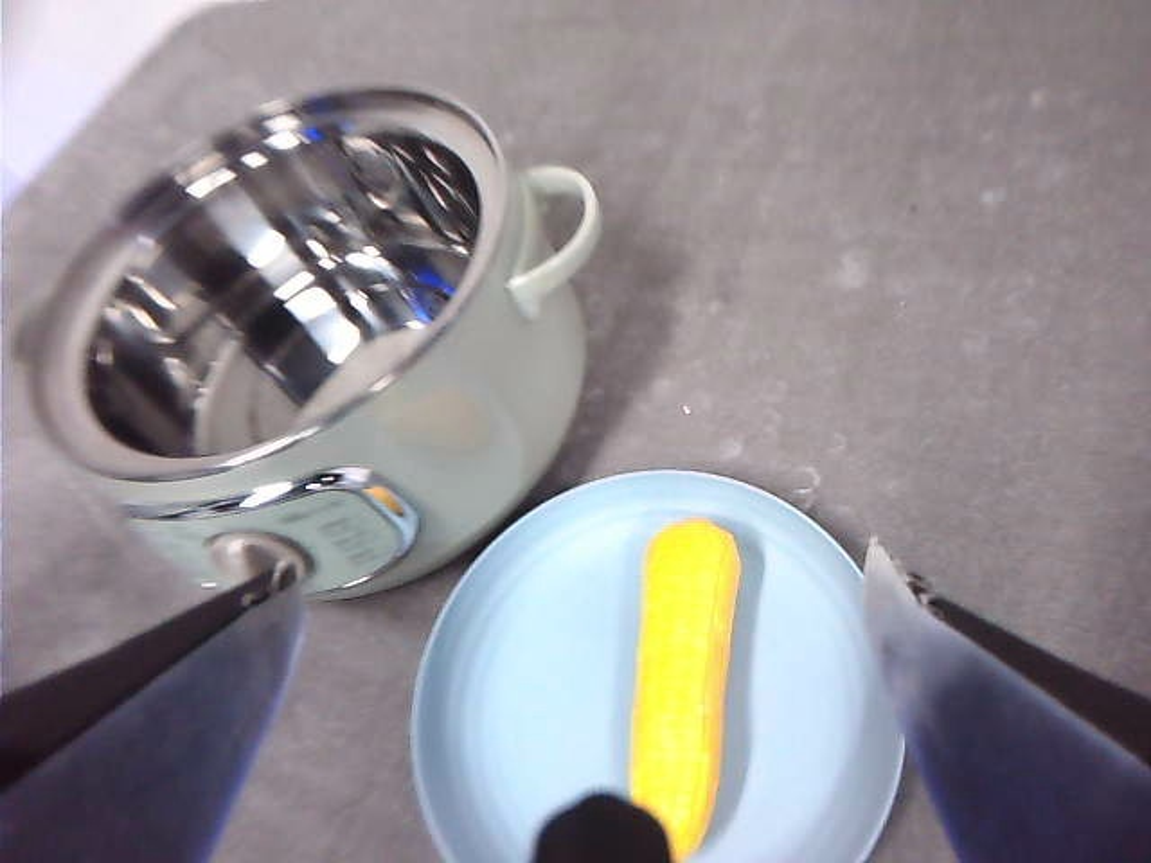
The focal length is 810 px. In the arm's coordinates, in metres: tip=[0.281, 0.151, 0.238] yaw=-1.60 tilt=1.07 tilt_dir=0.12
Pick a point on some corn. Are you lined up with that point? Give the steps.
Corn: pixel (684, 673)
Going straight down, the gripper lands: below the picture
Offset right in the picture ≈ -0.008 m
Offset up in the picture ≈ 0.061 m
Picture right, in the arm's axes = (cos(yaw), sin(yaw)) = (cos(-1.60), sin(-1.60)) = (-0.029, -1.000)
Picture up, in the arm's axes = (-sin(yaw), cos(yaw)) = (1.000, -0.029)
Move = offset right * picture right + offset up * picture up = -0.008 * (-0.029, -1.000) + 0.061 * (1.000, -0.029) = (0.061, 0.006) m
Target = tip + move = (0.281, 0.151) + (0.061, 0.006) = (0.342, 0.157) m
Distance to move = sqrt(0.061^2 + 0.006^2) = 0.061 m
Lined up (within 0.02 m)? 0.061 >= 0.02, so no
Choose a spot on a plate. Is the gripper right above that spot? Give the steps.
Plate: pixel (522, 693)
Going straight down, the gripper lands: below the picture
Offset right in the picture ≈ -0.084 m
Offset up in the picture ≈ 0.071 m
Picture right, in the arm's axes = (cos(yaw), sin(yaw)) = (cos(-1.60), sin(-1.60)) = (-0.029, -1.000)
Picture up, in the arm's axes = (-sin(yaw), cos(yaw)) = (1.000, -0.029)
Move = offset right * picture right + offset up * picture up = -0.084 * (-0.029, -1.000) + 0.071 * (1.000, -0.029) = (0.073, 0.082) m
Target = tip + move = (0.281, 0.151) + (0.073, 0.082) = (0.354, 0.233) m
Distance to move = sqrt(0.073^2 + 0.082^2) = 0.110 m
Lined up (within 0.02 m)? 0.110 >= 0.02, so no
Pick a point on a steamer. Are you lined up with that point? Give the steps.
Steamer: pixel (452, 421)
Going straight down, the gripper lands: below the picture
Offset right in the picture ≈ -0.088 m
Offset up in the picture ≈ 0.147 m
Picture right, in the arm's axes = (cos(yaw), sin(yaw)) = (cos(-1.60), sin(-1.60)) = (-0.029, -1.000)
Picture up, in the arm's axes = (-sin(yaw), cos(yaw)) = (1.000, -0.029)
Move = offset right * picture right + offset up * picture up = -0.088 * (-0.029, -1.000) + 0.147 * (1.000, -0.029) = (0.150, 0.084) m
Target = tip + move = (0.281, 0.151) + (0.150, 0.084) = (0.431, 0.235) m
Distance to move = sqrt(0.150^2 + 0.084^2) = 0.172 m
Lined up (within 0.02 m)? 0.172 >= 0.02, so no
